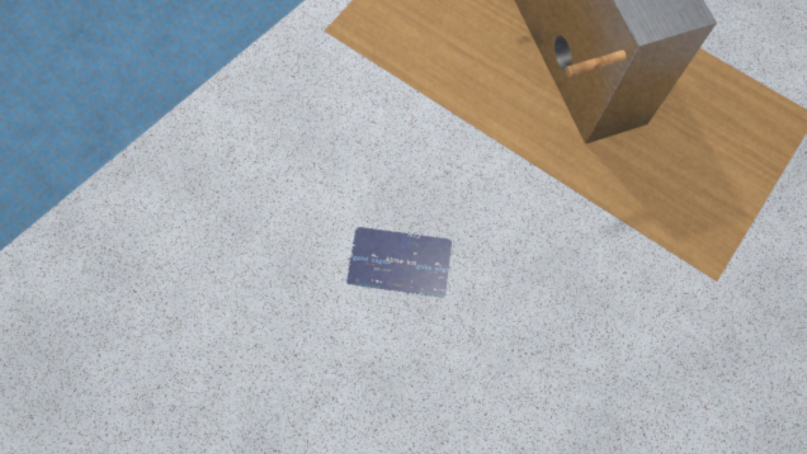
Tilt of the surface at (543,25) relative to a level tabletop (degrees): 90 deg
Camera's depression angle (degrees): 68 deg
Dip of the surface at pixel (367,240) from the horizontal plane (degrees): 0 deg
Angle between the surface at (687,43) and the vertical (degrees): 0 deg
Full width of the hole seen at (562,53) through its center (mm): 33 millimetres
